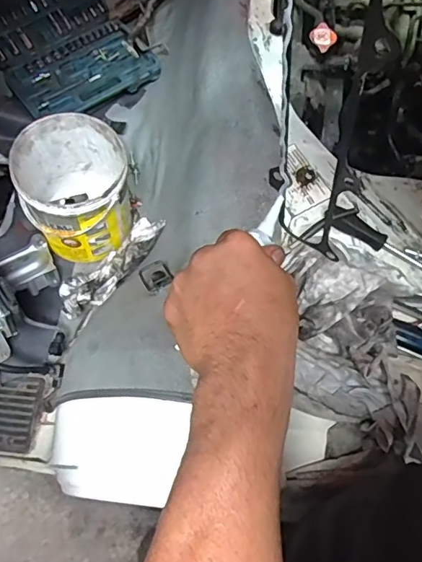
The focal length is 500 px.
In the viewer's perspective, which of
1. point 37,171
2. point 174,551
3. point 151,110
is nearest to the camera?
point 174,551

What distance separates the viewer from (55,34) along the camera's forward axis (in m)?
1.06

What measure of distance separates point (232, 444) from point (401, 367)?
1.148 feet

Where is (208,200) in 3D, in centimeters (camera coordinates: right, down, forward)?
(-0.3, -11.2, 69.4)

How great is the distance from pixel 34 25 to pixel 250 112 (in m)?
0.61

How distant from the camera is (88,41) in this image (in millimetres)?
1057

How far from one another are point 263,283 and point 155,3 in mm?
1157

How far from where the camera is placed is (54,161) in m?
0.89

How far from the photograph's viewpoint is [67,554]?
1.25 metres

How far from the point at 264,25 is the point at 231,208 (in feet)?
1.00

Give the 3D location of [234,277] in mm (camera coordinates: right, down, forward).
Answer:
(15, -2, 317)

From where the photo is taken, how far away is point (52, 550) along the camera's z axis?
48.82 inches

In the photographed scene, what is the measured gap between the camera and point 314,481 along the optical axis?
50.5 centimetres

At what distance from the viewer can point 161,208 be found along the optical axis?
0.90 meters

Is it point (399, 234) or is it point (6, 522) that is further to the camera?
point (6, 522)

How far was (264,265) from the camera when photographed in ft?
1.06

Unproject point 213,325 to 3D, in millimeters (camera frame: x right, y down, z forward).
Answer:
(2, 27, 314)

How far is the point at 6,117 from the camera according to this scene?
0.96 metres

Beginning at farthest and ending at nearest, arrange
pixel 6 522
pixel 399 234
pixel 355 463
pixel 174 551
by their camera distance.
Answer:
pixel 6 522 → pixel 399 234 → pixel 355 463 → pixel 174 551

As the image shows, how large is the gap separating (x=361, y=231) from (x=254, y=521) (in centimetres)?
47.0

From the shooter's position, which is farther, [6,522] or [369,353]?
[6,522]

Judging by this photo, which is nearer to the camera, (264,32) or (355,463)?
(355,463)

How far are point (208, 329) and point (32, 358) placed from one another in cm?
61.3
